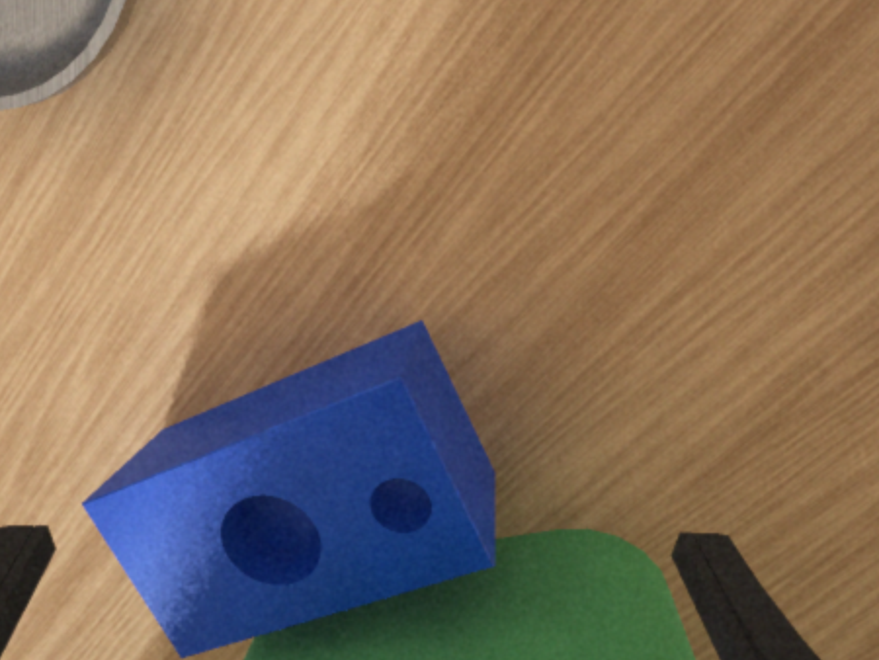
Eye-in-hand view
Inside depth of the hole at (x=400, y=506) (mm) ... 9
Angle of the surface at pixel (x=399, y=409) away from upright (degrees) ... 90
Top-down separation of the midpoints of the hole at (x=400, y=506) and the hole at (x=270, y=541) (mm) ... 37
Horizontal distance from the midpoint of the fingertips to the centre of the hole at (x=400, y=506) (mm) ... 20
